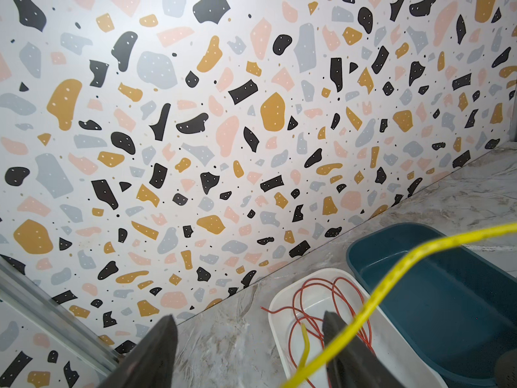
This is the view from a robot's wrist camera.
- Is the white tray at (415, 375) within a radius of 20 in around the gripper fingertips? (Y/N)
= Y
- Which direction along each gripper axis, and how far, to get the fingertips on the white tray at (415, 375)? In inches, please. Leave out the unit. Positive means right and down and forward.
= [8.4, 8.7, 3.7]
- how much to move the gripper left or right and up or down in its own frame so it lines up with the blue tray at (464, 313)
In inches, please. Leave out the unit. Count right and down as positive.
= [12.9, 7.7]
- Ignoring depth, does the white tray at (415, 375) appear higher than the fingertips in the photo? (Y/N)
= N
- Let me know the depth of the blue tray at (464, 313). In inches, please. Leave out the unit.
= 13.0
